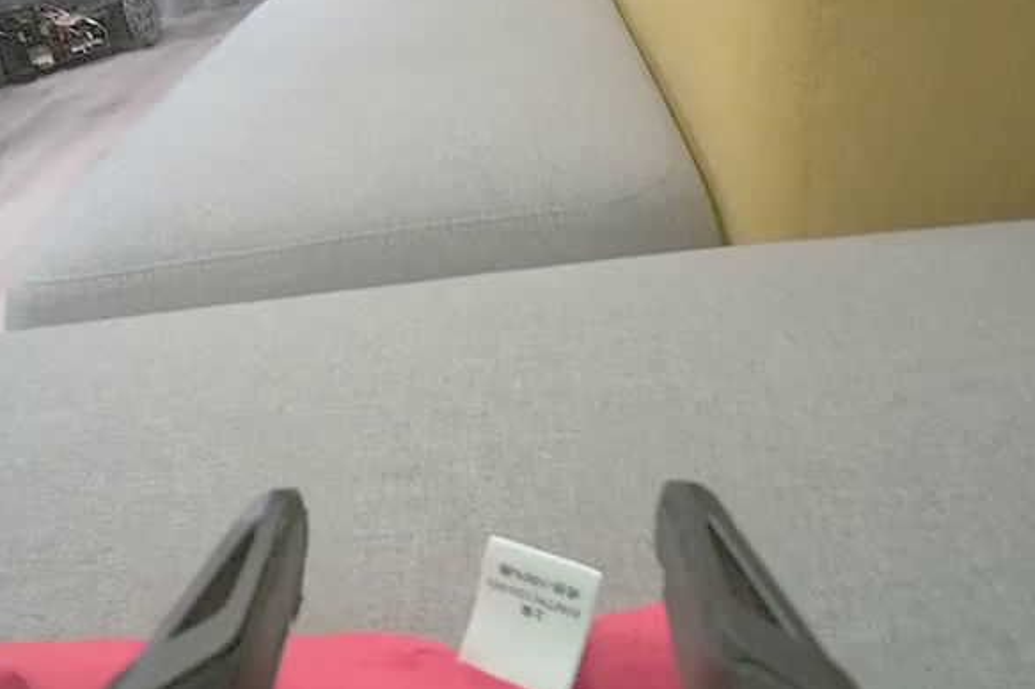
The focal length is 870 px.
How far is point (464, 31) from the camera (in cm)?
92.4
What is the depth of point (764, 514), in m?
0.277
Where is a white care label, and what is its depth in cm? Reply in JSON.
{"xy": [533, 597], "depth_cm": 19.2}
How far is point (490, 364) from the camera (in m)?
0.371
